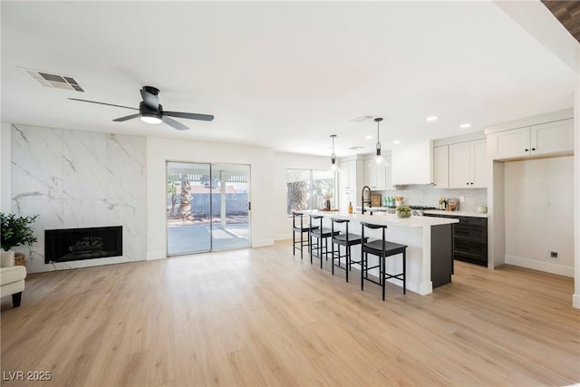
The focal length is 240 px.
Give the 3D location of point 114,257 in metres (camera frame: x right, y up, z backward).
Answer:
(-3.52, -1.29, -4.78)

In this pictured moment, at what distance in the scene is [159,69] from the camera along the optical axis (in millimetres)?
2281

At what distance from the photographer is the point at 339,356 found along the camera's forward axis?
2.00m

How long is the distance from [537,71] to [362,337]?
310 centimetres

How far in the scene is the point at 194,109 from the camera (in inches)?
132

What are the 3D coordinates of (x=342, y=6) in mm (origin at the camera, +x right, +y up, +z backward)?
(330, 1184, -1511)

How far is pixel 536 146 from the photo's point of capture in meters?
3.72

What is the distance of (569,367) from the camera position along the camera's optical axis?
185cm

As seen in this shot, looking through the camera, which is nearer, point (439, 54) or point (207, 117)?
point (439, 54)

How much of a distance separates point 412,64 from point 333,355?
2.67m

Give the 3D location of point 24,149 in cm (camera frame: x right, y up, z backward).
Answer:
(-467, 76, -418)

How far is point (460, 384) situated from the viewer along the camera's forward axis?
66.7 inches

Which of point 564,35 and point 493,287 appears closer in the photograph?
point 564,35

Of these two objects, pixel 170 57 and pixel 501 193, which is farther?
pixel 501 193

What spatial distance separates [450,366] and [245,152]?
17.3ft

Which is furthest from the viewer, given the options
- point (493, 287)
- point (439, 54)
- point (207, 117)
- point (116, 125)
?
point (116, 125)

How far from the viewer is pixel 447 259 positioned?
3527 millimetres

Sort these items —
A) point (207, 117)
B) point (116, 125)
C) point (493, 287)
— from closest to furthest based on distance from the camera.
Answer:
point (207, 117) < point (493, 287) < point (116, 125)

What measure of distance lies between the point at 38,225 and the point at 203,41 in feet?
15.9

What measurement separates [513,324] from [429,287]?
883mm

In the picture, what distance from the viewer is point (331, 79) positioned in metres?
2.48

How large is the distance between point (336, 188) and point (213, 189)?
402 centimetres

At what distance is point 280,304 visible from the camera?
293 cm
